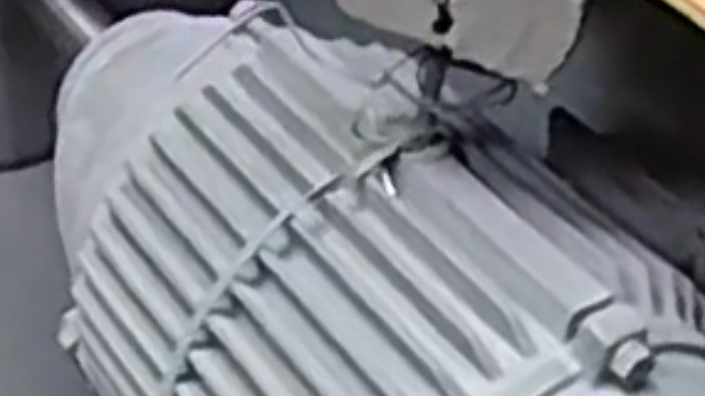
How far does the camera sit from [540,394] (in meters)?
0.515

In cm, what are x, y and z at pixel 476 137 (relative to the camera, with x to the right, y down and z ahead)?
(5.1, -2.5, 62.9)

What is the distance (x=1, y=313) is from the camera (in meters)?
1.528

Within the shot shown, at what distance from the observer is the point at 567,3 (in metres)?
0.506

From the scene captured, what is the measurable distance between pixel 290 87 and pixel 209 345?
11.4 cm

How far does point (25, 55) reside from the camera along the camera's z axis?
35.73 inches

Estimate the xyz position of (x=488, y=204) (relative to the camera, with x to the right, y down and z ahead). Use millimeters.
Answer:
(53, 2, 601)

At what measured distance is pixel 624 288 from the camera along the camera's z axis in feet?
1.807

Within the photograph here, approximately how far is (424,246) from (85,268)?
153 millimetres

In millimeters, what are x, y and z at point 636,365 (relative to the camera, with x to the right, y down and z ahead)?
(95, 56, 518)

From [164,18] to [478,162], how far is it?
0.200m

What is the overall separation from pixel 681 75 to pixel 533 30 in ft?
1.044

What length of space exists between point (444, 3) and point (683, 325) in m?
0.150

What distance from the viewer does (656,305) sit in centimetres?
56.1

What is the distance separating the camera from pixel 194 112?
2.152 ft

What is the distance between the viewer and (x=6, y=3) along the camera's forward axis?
2.922 feet

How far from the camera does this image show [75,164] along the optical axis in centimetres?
72.2
